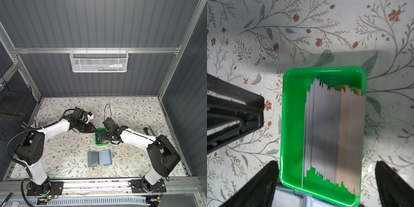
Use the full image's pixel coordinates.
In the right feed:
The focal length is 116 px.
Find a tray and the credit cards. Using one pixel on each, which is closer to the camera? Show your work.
Tray: pixel (292, 116), depth: about 14.6 cm
Credit cards: pixel (325, 129), depth: about 11.4 cm
Depths: 11.4 < 14.6
Answer: credit cards
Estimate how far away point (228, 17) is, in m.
0.234
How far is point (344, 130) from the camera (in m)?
0.107
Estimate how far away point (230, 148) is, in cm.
23.5
